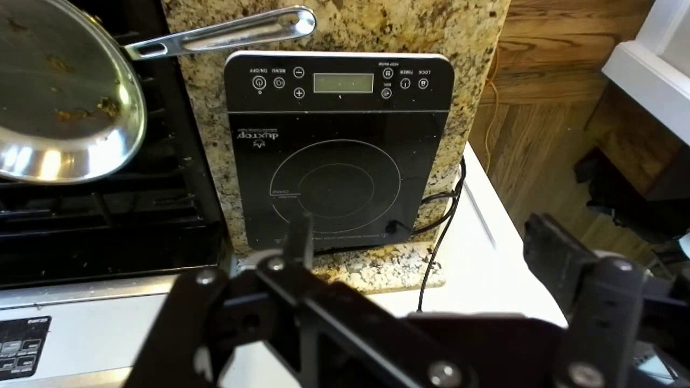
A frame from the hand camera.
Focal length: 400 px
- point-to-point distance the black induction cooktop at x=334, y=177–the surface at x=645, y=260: 341.7 centimetres
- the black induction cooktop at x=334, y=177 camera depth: 59.2 centimetres
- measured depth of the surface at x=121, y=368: 52.9 centimetres
